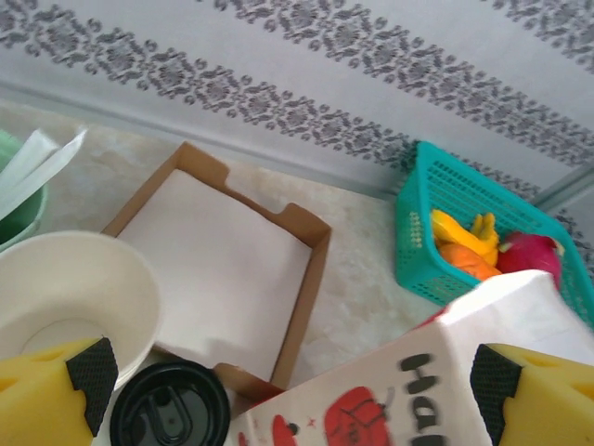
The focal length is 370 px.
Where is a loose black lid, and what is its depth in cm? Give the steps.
Location: (171, 409)
Opposite edges: (115, 402), (228, 402)
Size in pixels = 228 − 115 = 113 px
Physical size ≈ 8.8 cm
Distance = focal length × physical size / size in pixels = 370 × 8.8 / 113 = 28.8 cm
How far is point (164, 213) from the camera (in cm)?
40.7
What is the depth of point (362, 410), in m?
0.17
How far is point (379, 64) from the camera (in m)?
0.48
